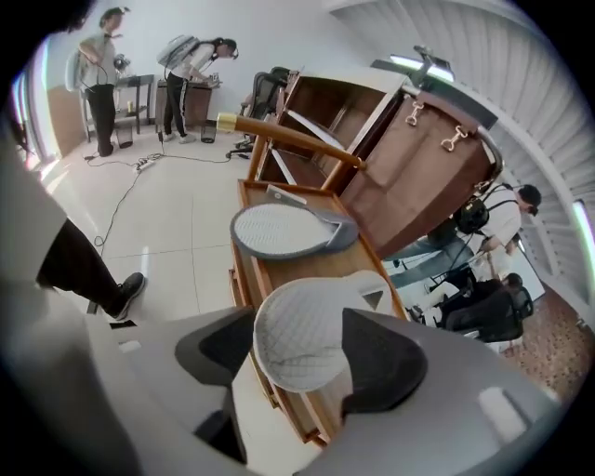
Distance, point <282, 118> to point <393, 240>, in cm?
Around 100.4 centimeters

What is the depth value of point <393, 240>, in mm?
Around 358 millimeters

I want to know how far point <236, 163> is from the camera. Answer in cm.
Around 145.0 centimeters

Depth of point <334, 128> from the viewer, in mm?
Around 937 millimeters

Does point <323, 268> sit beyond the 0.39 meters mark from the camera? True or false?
False

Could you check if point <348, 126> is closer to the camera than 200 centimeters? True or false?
True

